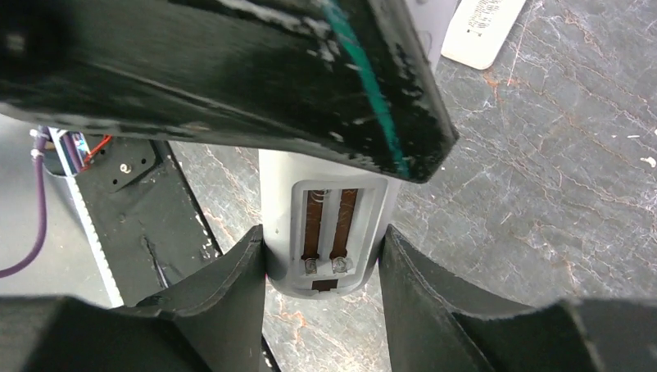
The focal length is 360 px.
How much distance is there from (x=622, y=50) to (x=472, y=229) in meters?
0.193

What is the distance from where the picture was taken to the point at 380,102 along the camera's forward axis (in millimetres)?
61

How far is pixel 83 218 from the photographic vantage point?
1.277 ft

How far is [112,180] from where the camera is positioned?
0.383m

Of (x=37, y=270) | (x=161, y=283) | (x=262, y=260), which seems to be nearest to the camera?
(x=262, y=260)

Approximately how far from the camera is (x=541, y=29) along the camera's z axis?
310 millimetres

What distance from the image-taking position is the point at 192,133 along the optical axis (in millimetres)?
63

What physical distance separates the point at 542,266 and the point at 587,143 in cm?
10.7

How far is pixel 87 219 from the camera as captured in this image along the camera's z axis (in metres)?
0.388

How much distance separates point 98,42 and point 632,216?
0.351 meters

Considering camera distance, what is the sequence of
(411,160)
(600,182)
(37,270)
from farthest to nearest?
(37,270)
(600,182)
(411,160)

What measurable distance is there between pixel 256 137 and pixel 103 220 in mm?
393

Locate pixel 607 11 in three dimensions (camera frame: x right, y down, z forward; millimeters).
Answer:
(237, -149, 301)

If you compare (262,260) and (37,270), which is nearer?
(262,260)

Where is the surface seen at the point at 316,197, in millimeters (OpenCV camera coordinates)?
(-4, 4, 115)

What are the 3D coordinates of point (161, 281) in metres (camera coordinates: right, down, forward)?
(-0.168, 0.096, 0.353)

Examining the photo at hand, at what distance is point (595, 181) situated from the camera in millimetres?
281

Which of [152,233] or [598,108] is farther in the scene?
[152,233]

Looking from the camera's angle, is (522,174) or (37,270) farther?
(37,270)

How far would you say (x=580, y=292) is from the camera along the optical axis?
271 millimetres

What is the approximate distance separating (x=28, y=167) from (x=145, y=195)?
6.92 inches

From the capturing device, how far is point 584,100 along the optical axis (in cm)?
29.3

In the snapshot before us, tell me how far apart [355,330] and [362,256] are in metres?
0.200
